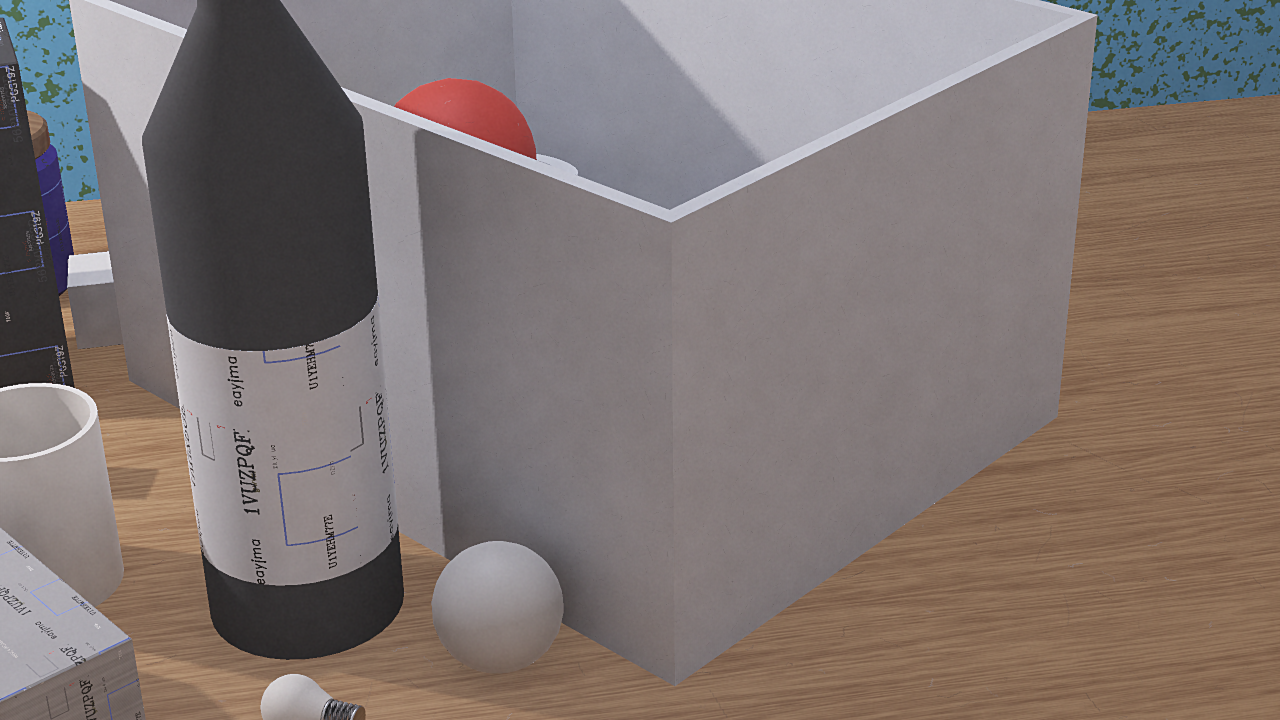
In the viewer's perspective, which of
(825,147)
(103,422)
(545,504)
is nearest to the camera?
(825,147)

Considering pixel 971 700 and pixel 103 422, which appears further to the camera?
pixel 103 422

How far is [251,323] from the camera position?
0.81 metres

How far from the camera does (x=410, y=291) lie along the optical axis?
90.1 centimetres

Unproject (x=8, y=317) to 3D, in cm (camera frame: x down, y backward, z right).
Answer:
(-2.2, -106.6, -33.0)

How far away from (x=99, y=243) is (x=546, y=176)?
54.6 cm

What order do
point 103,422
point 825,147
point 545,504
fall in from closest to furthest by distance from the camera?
point 825,147 < point 545,504 < point 103,422

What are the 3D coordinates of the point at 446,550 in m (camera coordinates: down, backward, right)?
(0.090, -0.959, -0.091)

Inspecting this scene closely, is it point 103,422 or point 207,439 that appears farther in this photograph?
point 103,422

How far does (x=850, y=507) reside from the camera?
3.075ft

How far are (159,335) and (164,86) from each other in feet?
0.96

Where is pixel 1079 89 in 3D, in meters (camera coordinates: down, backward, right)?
(-0.129, -0.970, 0.209)

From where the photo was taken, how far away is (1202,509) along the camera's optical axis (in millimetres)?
989

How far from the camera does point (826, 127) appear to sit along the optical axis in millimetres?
1091

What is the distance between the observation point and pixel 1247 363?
1.11 m

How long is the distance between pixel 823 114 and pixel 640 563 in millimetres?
331

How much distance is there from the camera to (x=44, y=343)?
1.08 metres

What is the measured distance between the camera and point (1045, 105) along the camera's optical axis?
3.118 ft

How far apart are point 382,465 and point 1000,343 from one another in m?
0.31

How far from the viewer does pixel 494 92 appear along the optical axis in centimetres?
102.7

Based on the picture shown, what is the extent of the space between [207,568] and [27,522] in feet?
0.27

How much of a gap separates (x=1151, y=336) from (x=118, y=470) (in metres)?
0.56
